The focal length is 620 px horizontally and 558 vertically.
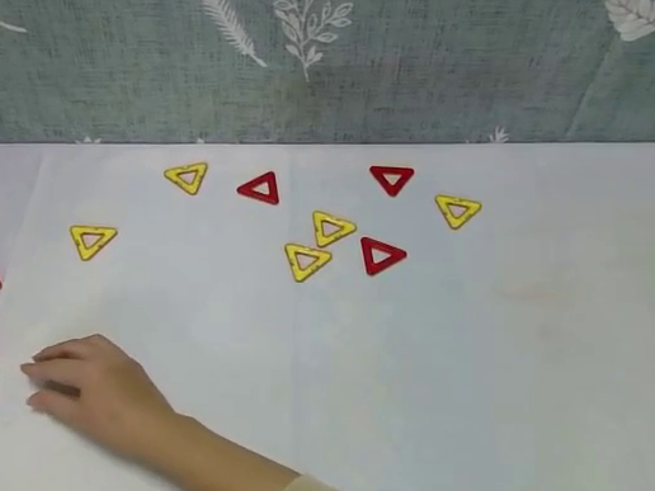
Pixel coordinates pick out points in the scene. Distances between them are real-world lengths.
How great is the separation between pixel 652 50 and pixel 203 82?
17.29 inches

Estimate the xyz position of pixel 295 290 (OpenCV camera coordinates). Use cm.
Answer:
(-3.1, 4.5, 56.7)

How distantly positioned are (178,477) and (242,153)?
1.202 ft

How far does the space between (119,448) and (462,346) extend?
0.958ft

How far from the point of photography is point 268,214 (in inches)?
24.26

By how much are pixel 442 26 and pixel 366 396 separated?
37.6 cm

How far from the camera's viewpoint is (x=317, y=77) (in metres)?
0.606

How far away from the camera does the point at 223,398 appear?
49.7 centimetres

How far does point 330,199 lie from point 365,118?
0.106 m

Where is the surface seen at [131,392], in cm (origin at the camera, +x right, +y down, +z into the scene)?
(-14.7, 12.2, 45.2)

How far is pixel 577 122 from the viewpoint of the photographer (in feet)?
2.248

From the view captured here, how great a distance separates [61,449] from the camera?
0.457 m

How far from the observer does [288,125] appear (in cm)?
65.6

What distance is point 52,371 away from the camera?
0.471m

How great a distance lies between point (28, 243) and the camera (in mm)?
571

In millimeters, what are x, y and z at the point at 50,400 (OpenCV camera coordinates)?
(-216, 134, 464)

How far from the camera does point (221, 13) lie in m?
0.550
